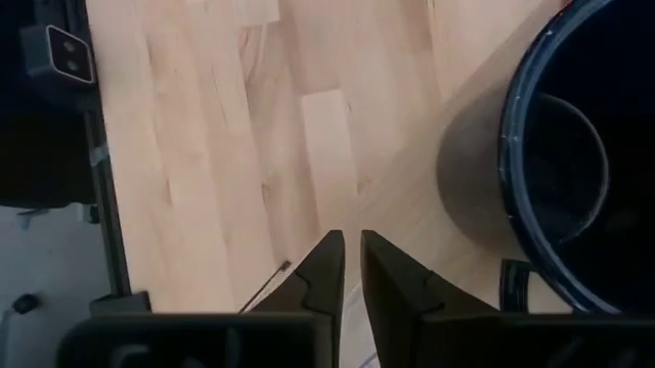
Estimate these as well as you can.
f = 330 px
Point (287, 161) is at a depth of 32 cm.
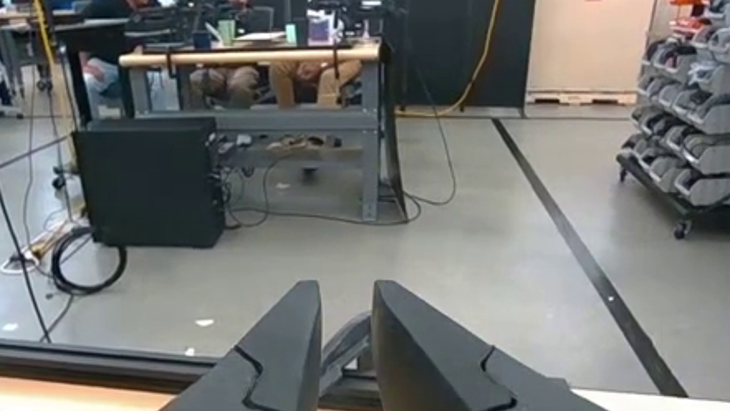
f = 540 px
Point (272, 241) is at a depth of 254 cm.
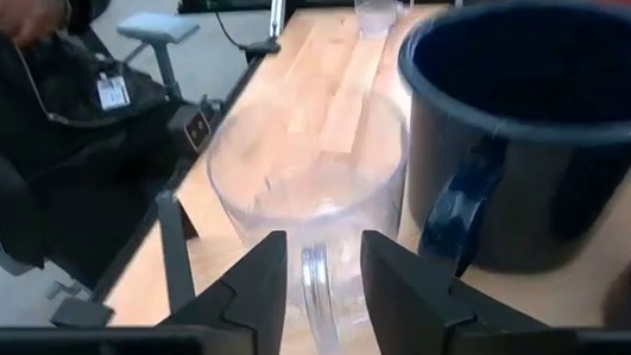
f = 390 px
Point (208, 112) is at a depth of 52 cm.
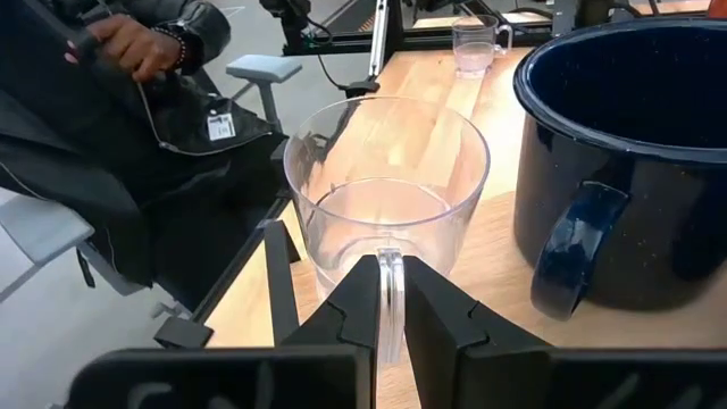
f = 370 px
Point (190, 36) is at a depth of 87 cm.
